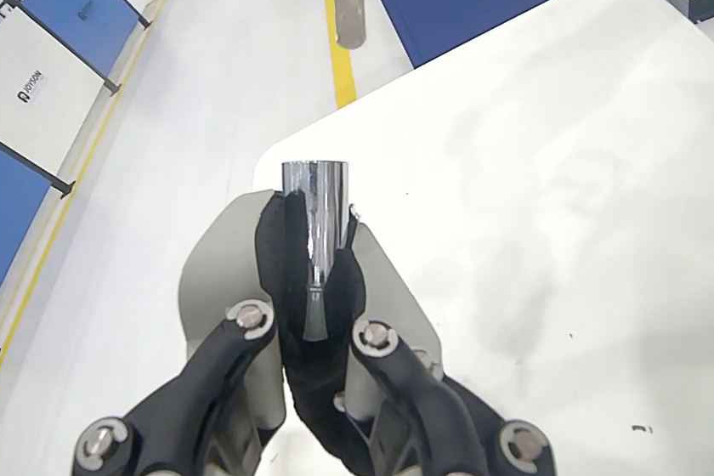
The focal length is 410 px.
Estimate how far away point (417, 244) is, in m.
0.455
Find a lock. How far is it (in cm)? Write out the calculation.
Pixel: (315, 238)
Opposite edges: (314, 160), (322, 338)
Span in the image = √((322 − 314)² + (338 − 160)²) = 178 px
Actual span ≈ 4.9 cm
Distance = focal length × actual span / span in the image = 410 × 4.9 / 178 = 11.3 cm
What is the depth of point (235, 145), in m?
2.063
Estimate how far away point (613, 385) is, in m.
0.293
